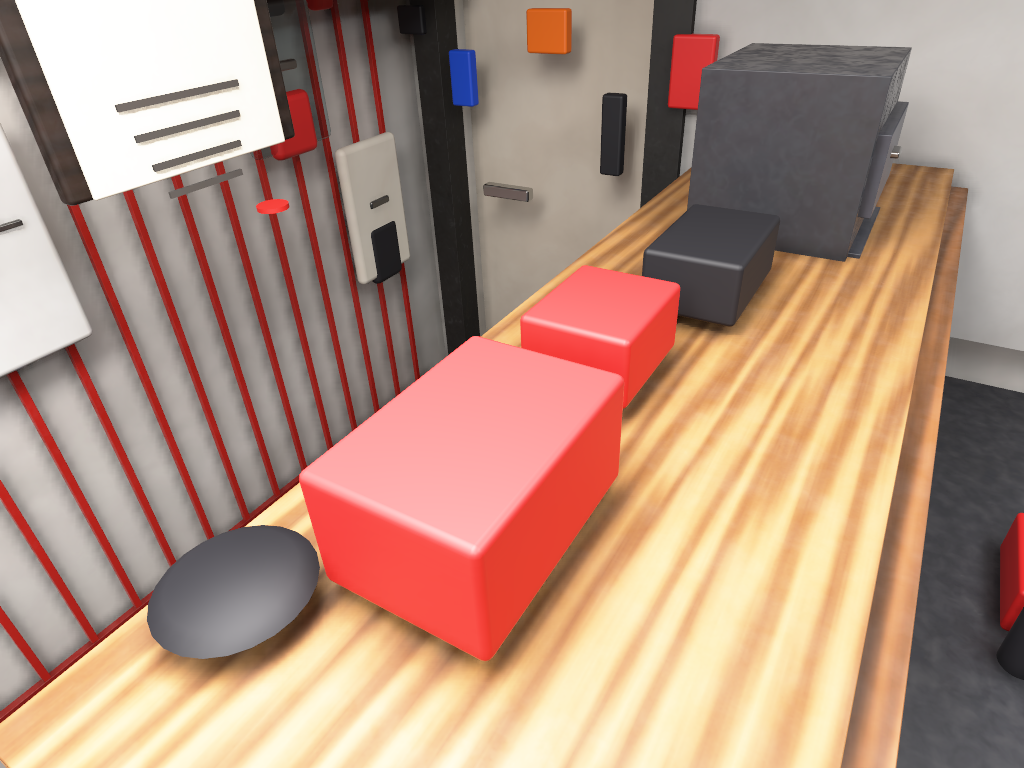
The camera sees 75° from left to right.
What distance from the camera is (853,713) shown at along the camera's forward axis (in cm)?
66.8

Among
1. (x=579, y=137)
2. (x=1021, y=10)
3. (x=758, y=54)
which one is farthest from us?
(x=579, y=137)

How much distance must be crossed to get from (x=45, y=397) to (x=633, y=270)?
5.599 ft

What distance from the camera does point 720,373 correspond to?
110.0cm

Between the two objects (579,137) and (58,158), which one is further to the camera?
(579,137)

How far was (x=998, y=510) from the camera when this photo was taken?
1778 millimetres

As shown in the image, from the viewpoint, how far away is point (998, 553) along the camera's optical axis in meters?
1.66

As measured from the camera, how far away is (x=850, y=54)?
1470 millimetres

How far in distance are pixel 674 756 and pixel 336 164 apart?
2.52 m

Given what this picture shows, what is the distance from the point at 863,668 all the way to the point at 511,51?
260.5 centimetres

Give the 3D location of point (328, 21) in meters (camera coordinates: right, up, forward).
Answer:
(-0.671, 1.326, 2.433)

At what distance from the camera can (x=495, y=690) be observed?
2.135 ft

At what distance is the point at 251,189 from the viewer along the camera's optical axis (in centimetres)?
233.7

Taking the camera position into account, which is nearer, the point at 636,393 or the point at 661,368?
the point at 636,393

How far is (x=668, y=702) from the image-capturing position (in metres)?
0.63

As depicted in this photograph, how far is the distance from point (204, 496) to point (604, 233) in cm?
193.1

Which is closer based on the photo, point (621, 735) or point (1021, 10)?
point (621, 735)

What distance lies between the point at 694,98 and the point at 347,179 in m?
1.27

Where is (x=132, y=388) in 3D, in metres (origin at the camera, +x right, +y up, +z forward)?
(-1.225, -0.015, 2.147)

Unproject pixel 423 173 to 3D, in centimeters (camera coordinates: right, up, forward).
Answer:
(-41.5, 98.6, 311.6)

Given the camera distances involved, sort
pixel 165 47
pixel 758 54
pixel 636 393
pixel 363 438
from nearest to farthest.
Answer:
1. pixel 363 438
2. pixel 636 393
3. pixel 165 47
4. pixel 758 54

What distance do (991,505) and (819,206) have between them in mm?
1024

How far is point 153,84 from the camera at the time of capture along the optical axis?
1193 mm
